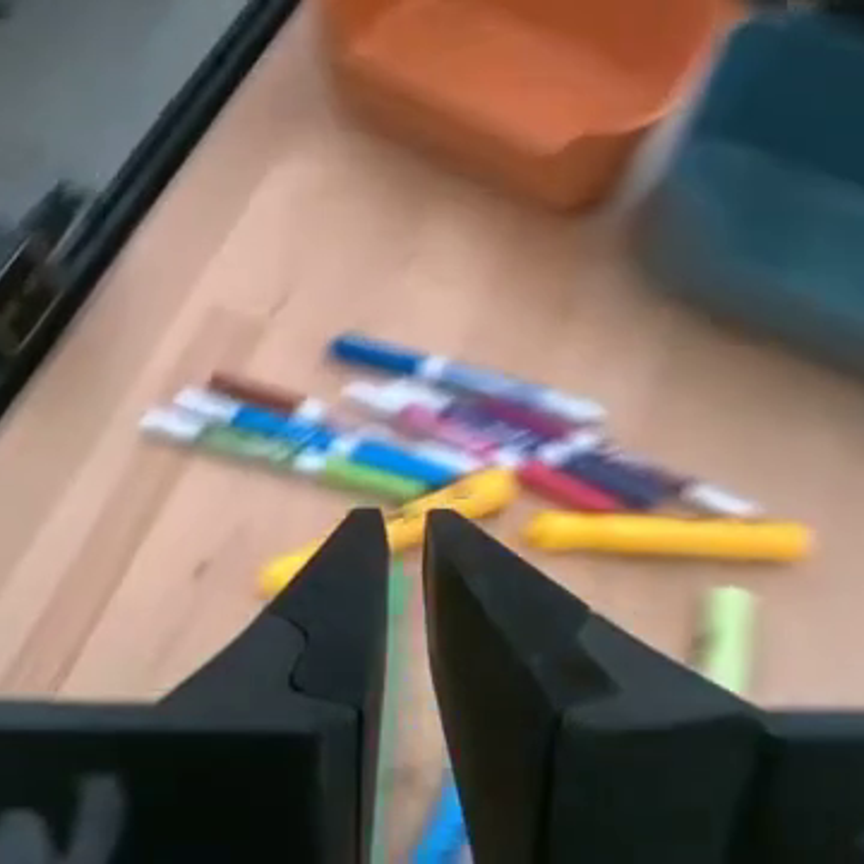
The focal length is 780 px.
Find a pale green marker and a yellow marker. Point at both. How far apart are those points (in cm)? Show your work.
Pale green marker: pixel (723, 646), depth ≈ 35.0 cm
Yellow marker: pixel (632, 536), depth ≈ 35.9 cm
Offset across the image ≈ 6.2 cm
Depth offset = 35.9 - 35.0 = 0.9 cm
Straight-line distance = √(offset across the image² + depth offset²) = √(6.2² + 0.9²) = 6.3 cm
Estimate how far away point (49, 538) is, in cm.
37.1
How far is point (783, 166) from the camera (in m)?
0.451
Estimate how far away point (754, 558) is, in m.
0.364
